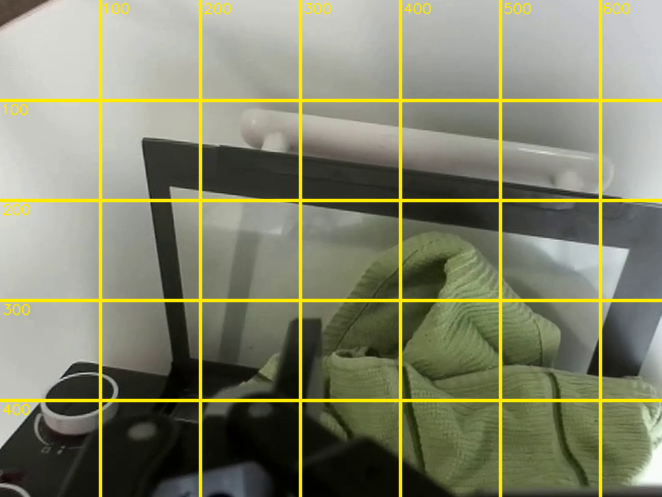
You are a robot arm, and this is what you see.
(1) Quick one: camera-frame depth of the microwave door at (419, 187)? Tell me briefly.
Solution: The camera is 324 millimeters from the microwave door at (419, 187).
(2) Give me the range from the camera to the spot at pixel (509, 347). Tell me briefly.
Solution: Roughly 334 millimeters.
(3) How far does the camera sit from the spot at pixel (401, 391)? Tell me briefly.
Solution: I'd say 319 millimeters.
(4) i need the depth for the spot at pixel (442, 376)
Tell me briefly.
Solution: I'd estimate 330 millimeters.
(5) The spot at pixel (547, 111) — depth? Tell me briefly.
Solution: 359 millimeters.
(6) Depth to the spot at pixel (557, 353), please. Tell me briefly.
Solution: It's 347 millimeters away.
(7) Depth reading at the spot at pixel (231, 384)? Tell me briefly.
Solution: The camera is 433 millimeters from the spot at pixel (231, 384).
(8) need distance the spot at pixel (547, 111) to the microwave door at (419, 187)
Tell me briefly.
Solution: Around 95 millimeters, point to point.
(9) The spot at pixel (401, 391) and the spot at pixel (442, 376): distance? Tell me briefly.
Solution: My estimate is 26 millimeters.
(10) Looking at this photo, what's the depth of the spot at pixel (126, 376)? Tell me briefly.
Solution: Maybe 442 millimeters.
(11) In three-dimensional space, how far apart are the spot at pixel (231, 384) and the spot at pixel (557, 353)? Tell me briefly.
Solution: The distance is about 209 millimeters.
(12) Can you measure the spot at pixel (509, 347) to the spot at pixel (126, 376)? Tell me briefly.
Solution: 253 millimeters
